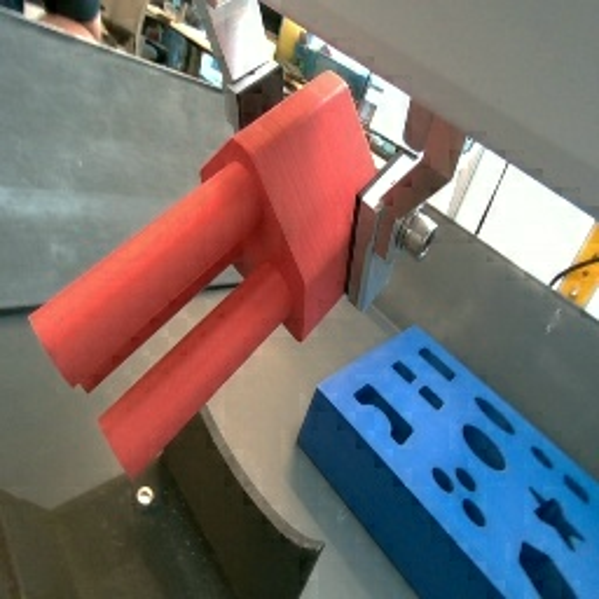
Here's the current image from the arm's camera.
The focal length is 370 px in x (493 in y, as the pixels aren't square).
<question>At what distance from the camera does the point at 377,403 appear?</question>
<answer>33.7 centimeters</answer>
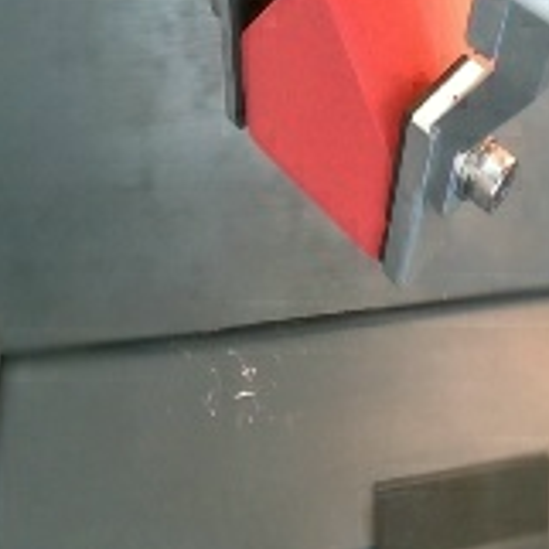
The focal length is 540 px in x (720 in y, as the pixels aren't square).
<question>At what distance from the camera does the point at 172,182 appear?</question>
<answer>40.0 centimeters</answer>
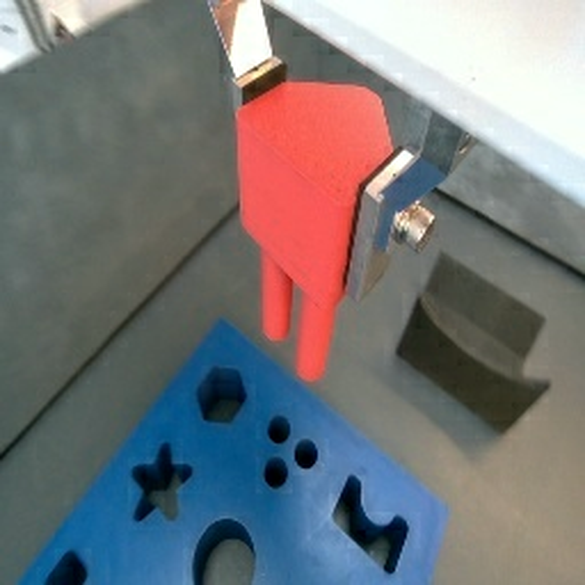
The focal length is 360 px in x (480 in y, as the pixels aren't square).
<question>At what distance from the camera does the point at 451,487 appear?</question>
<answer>32.7 centimeters</answer>
